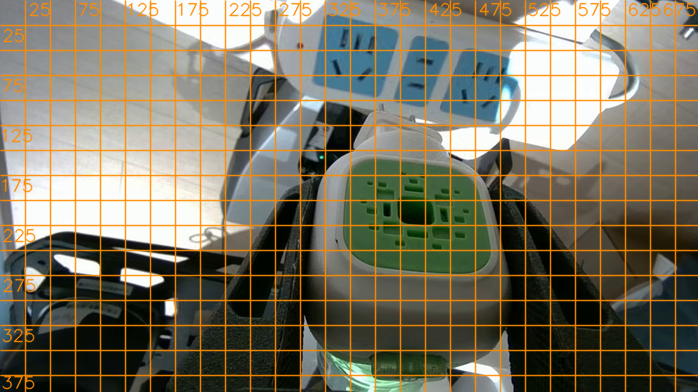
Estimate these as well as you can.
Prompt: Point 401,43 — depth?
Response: roughly 20.5 cm

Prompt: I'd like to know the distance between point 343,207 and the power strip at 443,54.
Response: roughly 13.5 cm

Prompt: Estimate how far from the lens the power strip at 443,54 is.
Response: roughly 20.7 cm

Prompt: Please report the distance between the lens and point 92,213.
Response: roughly 135.2 cm

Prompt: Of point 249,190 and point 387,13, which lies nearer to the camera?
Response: point 387,13

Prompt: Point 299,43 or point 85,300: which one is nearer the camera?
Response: point 299,43

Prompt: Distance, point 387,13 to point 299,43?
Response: roughly 4.5 cm

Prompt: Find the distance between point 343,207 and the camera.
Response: roughly 10.6 cm

